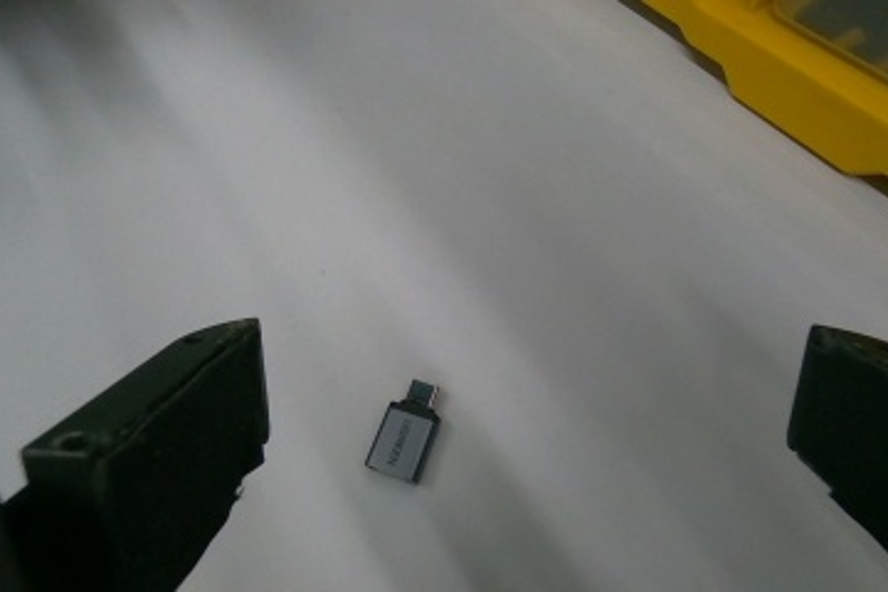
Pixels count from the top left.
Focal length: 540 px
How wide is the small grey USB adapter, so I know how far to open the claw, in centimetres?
1.5 centimetres
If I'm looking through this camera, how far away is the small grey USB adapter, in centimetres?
14.2 centimetres
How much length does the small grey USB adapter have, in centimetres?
2.6 centimetres
